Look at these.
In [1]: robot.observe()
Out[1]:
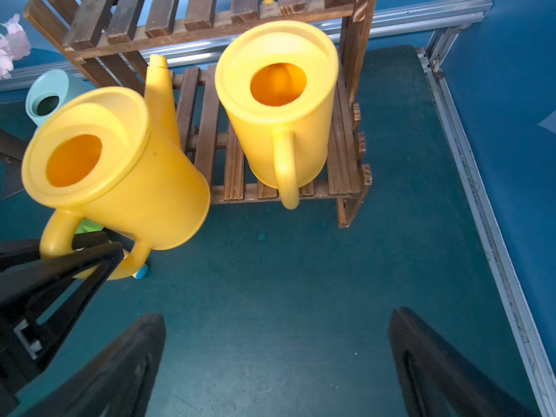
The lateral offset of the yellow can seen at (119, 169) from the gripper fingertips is 3.9 inches left.
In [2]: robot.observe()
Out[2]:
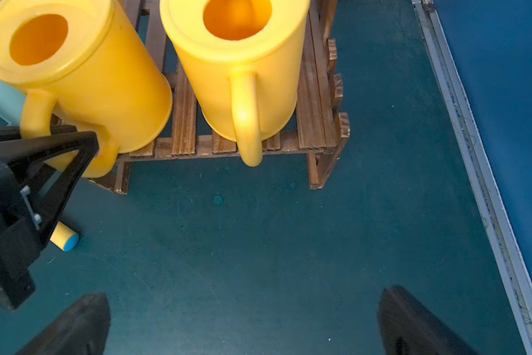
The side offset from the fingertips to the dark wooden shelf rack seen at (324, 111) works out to 3.3 inches right.
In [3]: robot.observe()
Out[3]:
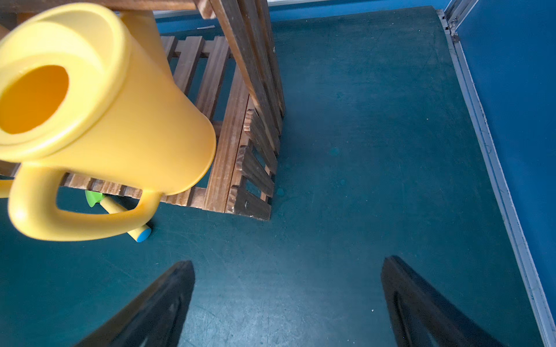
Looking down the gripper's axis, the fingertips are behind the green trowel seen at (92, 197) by 9.3 inches.
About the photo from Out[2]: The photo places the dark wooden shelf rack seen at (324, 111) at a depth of 10.4 inches.
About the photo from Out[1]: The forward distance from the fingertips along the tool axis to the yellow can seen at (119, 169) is 3.1 inches.
